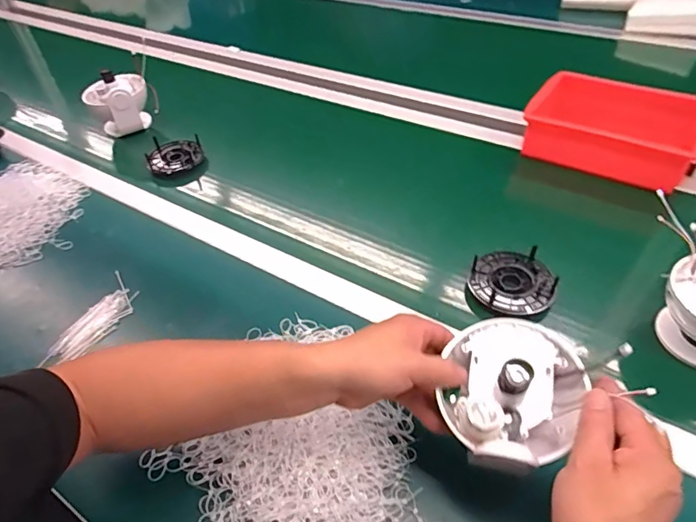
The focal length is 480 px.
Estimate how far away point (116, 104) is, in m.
0.90
